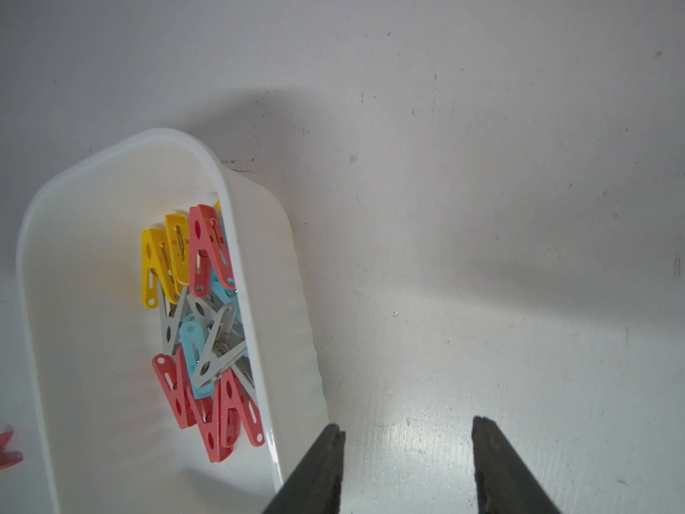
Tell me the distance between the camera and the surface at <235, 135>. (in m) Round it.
0.21 metres
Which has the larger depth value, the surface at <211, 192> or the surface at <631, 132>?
the surface at <211, 192>
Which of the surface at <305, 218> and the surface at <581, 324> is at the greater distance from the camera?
the surface at <305, 218>
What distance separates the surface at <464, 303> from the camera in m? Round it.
0.16 metres
